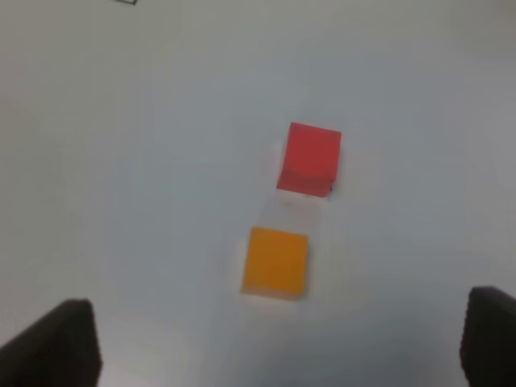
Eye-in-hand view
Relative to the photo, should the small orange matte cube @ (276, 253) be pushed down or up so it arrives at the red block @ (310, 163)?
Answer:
up
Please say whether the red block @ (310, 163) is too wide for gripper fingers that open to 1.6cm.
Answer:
Yes
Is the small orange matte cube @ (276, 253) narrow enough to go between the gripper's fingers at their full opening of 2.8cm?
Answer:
No
